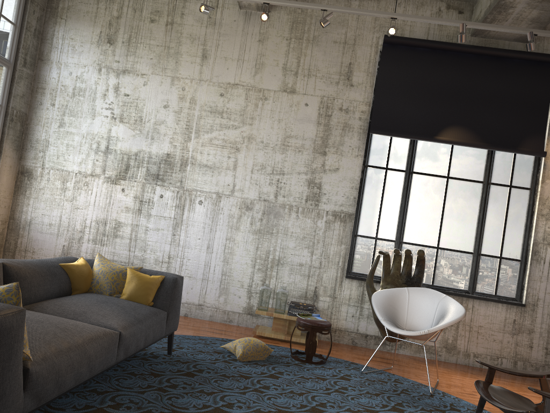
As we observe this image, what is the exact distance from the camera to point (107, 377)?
12.7 ft

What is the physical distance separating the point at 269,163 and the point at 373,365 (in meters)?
3.15

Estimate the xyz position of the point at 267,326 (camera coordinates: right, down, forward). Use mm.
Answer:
(-113, 1513, 6918)

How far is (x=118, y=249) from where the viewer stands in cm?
714

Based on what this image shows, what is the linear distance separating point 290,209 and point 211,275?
4.97ft

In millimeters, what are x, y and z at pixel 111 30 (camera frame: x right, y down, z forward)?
(-2503, -2937, 7310)

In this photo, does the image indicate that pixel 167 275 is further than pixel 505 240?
No

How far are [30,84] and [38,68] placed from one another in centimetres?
28

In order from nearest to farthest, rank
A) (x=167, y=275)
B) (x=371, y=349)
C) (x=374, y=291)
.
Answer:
(x=167, y=275) < (x=374, y=291) < (x=371, y=349)

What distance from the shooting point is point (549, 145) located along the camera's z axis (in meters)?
6.75

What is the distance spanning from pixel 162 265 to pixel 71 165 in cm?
209

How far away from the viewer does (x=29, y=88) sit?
24.0 ft

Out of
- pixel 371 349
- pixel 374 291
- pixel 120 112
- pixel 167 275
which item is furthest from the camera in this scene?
pixel 120 112

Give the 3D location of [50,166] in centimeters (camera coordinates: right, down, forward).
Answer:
(-343, -85, 727)

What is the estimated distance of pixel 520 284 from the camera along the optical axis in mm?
6754

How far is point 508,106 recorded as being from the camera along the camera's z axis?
6790 millimetres

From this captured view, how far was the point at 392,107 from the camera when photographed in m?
6.93

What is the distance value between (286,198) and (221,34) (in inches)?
105

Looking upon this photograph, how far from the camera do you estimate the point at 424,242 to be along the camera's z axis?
6913 millimetres

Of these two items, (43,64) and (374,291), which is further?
(43,64)

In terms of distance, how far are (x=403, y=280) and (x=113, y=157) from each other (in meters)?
4.60

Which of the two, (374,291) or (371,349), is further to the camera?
(371,349)

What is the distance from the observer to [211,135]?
23.3 feet
